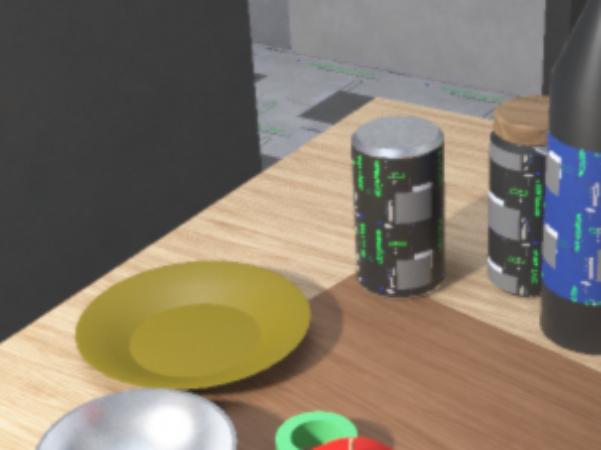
Q1. What's the camera's distance to the can at x=399, y=207? Answer in a sentence.
A1. The range from the camera to the can at x=399, y=207 is 874 mm.

Q2. Depth order question: does the surface at x=227, y=234 come after the surface at x=502, y=197 going away from the camera? True or false?
A2. true

Q3. Tell me the distance from the camera to the surface at x=191, y=373. Answer in a sentence.
A3. The surface at x=191, y=373 lies at roughly 841 mm from the camera.

Q4. Looking at this photo, is the surface at x=538, y=66 farther from the camera than the surface at x=532, y=250? True or false?
A4. true

Q5. Compute the depth of the plate at x=193, y=324 in camera coordinates. Answer in a sentence.
A5. From the lens, the plate at x=193, y=324 is about 895 mm away.

Q6. Given 600 mm, is the surface at x=346, y=355 nearer the camera than that? True or false?
A6. false

Q7. What's the depth to the surface at x=576, y=163? Answer in a sentence.
A7. Measured from the camera, the surface at x=576, y=163 is 782 mm away.

